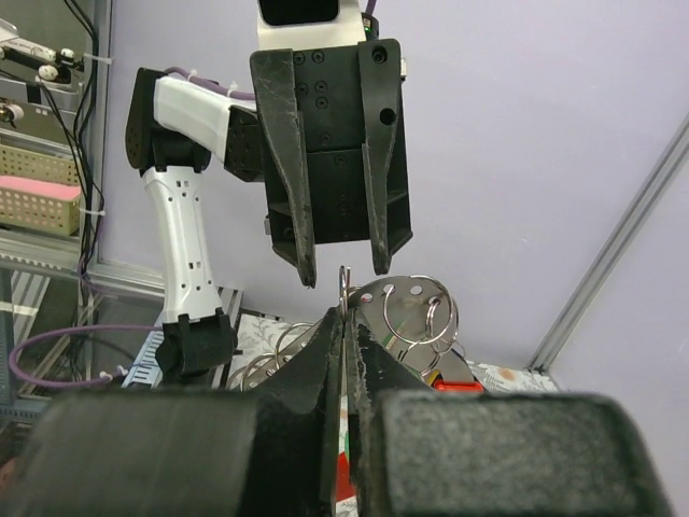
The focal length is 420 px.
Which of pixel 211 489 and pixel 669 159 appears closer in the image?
pixel 211 489

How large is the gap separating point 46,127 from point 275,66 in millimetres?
1257

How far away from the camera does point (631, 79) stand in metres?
0.740

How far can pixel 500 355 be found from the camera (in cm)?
101.2

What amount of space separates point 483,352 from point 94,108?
93.0cm

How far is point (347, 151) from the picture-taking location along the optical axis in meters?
0.221

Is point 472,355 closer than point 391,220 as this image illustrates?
No

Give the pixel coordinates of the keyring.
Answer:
(345,281)

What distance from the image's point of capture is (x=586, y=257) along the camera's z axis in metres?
0.904

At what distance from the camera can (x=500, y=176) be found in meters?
0.805

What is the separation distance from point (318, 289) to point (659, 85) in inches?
29.12

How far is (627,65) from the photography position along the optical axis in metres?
0.729

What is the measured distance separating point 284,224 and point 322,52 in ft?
0.289

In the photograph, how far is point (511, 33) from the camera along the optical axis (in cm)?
69.2

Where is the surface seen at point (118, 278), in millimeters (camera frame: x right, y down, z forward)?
(-434, 29, 792)

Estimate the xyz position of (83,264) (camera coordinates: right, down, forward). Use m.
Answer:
(-0.491, 0.002, 0.774)

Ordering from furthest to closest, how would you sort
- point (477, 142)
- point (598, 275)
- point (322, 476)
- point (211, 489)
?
point (598, 275) → point (477, 142) → point (322, 476) → point (211, 489)

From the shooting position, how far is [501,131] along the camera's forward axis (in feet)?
2.512
